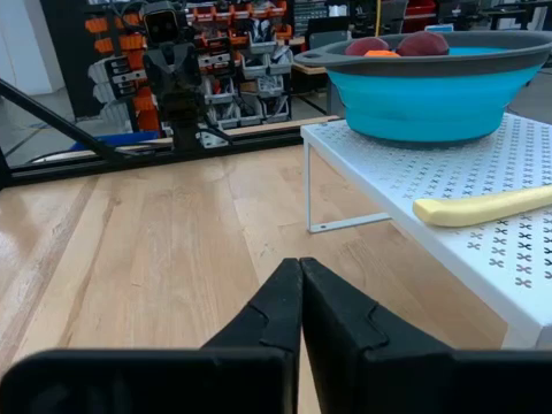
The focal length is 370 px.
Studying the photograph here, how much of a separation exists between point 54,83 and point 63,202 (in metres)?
5.34

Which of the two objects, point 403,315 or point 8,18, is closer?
point 403,315

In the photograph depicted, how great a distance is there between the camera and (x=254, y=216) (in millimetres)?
530

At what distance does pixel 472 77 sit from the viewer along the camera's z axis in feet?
0.91

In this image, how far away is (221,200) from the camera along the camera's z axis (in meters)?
0.58

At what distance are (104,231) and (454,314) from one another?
1.465ft

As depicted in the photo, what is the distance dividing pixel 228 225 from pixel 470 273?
1.191ft

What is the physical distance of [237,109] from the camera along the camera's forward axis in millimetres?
2407

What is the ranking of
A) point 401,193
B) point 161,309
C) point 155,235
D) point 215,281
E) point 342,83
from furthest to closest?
point 155,235, point 215,281, point 161,309, point 342,83, point 401,193

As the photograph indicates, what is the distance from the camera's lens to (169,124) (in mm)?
726

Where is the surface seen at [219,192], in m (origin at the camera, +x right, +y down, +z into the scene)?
(-0.094, -0.024, 0.612)

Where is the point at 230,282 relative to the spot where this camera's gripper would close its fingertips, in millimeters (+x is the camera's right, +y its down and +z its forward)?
(-56, 63, 295)

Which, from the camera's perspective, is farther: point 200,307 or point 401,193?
point 200,307

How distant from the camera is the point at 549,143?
32.8 cm

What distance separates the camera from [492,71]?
0.900ft

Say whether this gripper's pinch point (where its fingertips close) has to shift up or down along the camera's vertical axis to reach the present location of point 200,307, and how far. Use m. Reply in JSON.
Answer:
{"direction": "down", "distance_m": 0.082}

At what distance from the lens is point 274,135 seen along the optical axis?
2.713 feet

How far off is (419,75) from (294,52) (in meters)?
2.36

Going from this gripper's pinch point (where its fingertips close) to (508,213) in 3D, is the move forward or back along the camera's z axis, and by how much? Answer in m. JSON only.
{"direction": "forward", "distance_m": 0.113}

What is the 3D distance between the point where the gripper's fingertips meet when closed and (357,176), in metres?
0.21

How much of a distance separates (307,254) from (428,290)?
13.5 cm

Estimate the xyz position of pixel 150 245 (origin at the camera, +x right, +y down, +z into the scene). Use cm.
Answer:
(-16.4, 5.0, 48.0)

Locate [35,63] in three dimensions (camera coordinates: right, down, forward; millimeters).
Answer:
(-3144, -1868, 4717)

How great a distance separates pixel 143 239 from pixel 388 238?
12.45 inches

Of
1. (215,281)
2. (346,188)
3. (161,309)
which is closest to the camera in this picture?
(161,309)

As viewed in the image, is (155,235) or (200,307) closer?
(200,307)

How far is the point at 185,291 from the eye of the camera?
394mm
